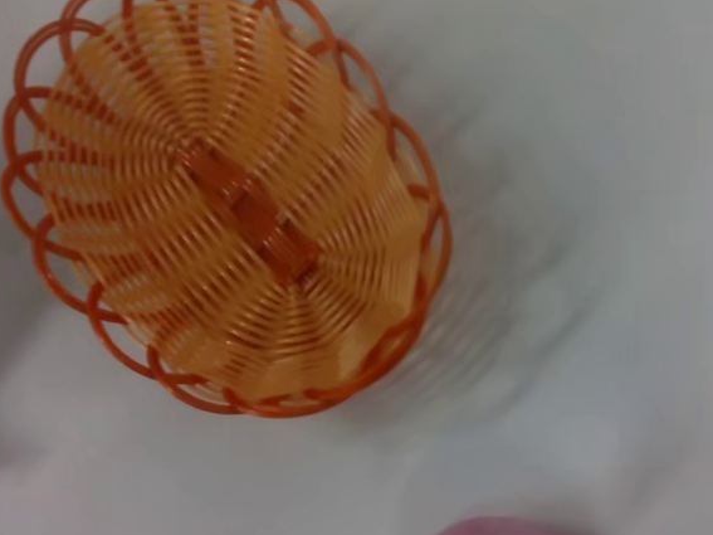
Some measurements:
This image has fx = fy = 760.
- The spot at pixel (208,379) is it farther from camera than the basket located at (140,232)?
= no
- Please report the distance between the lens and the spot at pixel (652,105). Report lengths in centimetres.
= 25.8
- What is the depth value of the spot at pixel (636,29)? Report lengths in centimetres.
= 26.8
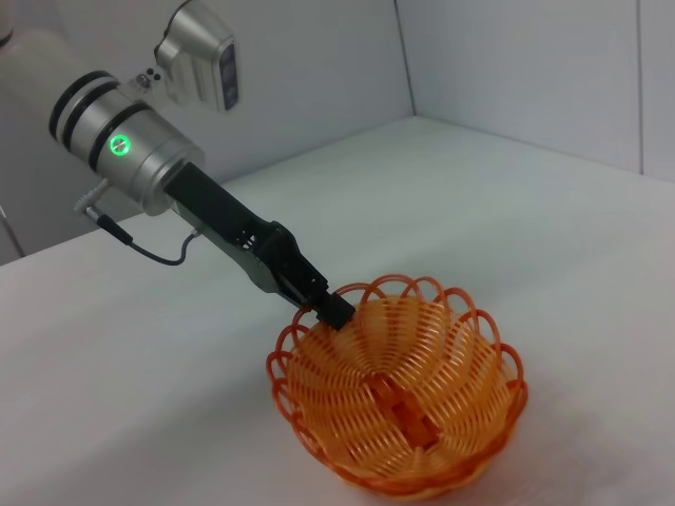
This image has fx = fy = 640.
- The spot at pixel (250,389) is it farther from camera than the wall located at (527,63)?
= no
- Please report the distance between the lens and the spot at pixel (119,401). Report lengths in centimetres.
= 44.5
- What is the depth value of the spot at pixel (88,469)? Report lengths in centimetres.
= 38.7
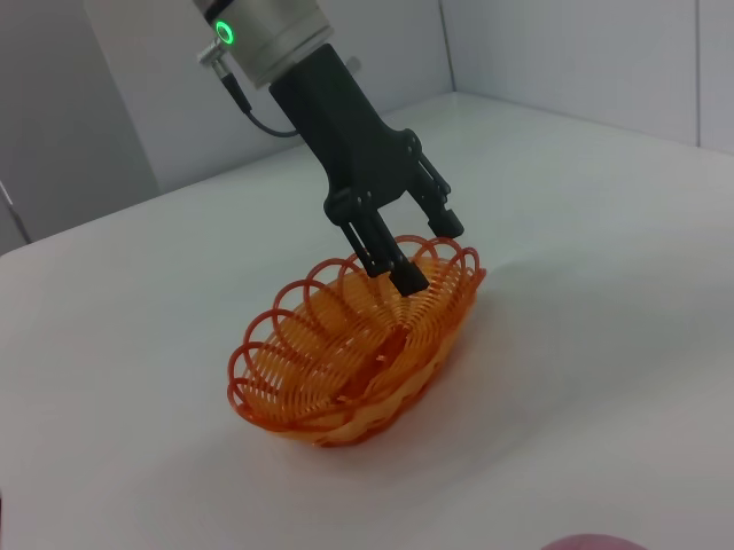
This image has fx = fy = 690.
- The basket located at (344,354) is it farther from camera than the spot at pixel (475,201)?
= no
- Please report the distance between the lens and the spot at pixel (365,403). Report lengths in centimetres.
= 32.1
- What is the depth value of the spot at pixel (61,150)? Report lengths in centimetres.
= 98.9
